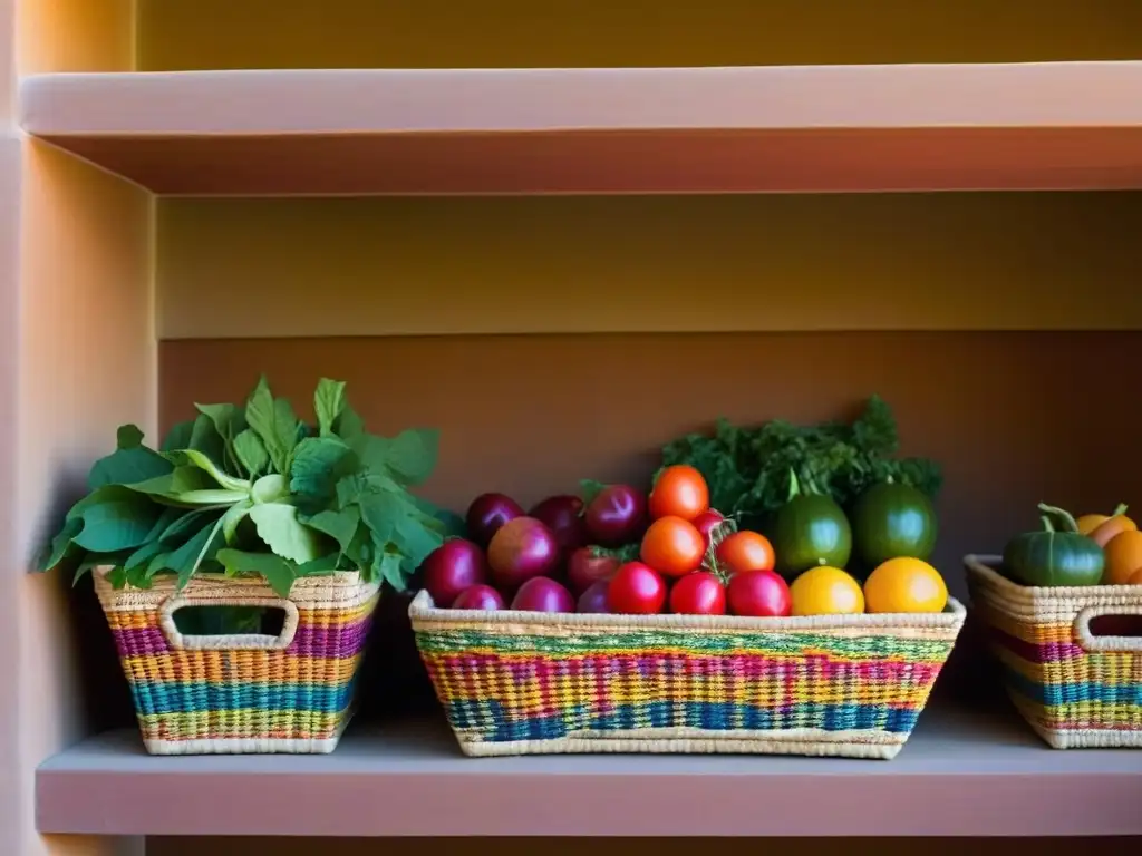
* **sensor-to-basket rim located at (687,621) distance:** 4.4 ft
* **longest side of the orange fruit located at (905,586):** 0.2 ft
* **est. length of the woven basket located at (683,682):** 1.3 ft
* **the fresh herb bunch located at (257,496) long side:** 1.0 ft
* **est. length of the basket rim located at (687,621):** 1.5 ft
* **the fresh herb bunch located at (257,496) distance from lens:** 4.5 ft
